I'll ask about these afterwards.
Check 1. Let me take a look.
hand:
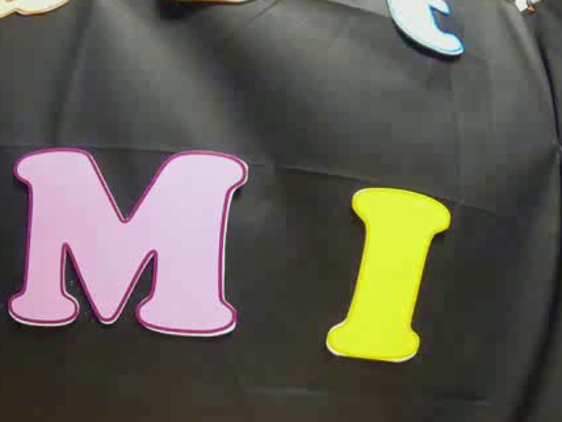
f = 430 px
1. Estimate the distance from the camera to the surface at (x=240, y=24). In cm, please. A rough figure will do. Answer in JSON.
{"answer_cm": 68}
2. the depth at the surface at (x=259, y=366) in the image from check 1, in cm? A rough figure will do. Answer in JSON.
{"answer_cm": 64}
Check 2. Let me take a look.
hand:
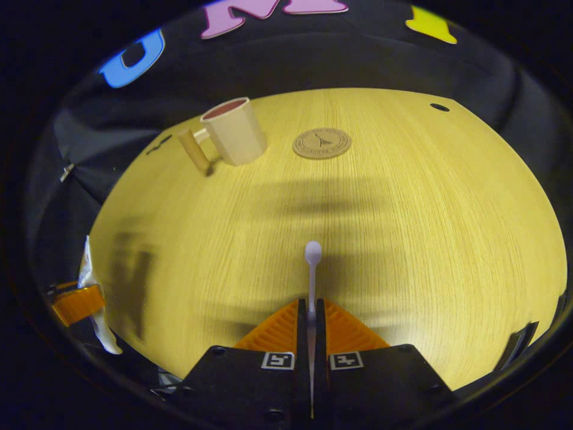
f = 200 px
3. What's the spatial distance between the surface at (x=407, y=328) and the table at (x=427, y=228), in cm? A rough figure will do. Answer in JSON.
{"answer_cm": 12}
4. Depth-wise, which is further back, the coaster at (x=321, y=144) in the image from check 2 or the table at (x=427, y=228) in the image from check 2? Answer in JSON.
{"answer": "coaster"}
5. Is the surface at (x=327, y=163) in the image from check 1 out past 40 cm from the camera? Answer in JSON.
{"answer": true}
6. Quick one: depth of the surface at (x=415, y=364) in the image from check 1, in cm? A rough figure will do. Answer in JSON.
{"answer_cm": 67}
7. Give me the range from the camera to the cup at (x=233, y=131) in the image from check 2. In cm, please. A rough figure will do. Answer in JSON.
{"answer_cm": 24}
